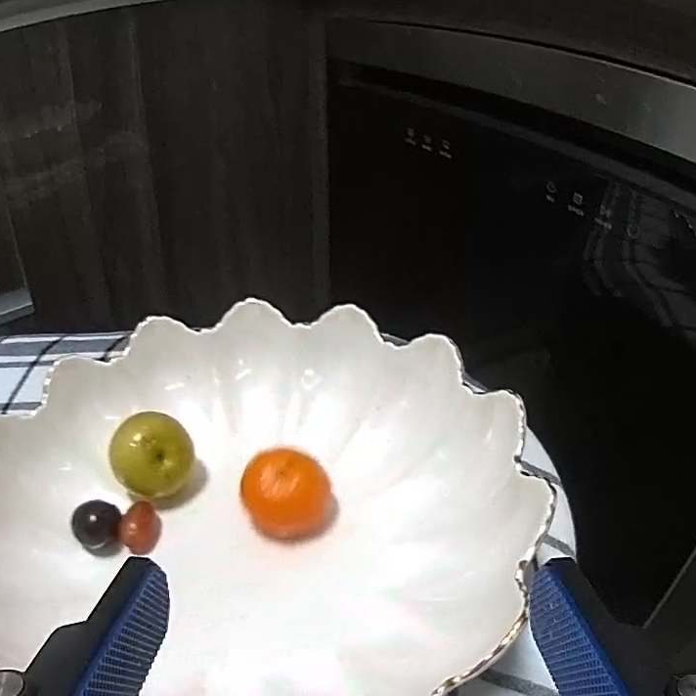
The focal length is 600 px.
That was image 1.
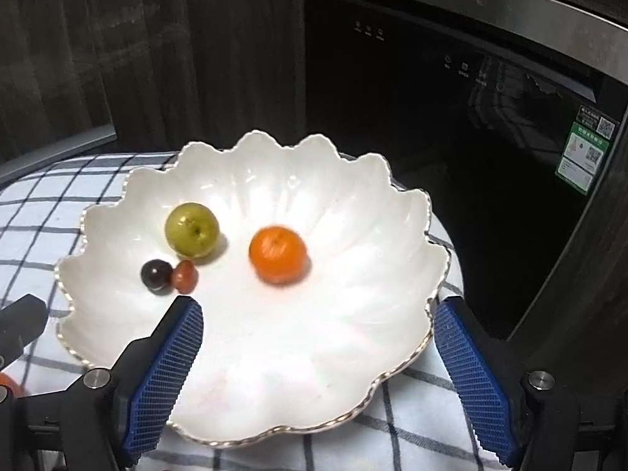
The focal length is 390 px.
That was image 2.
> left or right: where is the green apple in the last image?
left
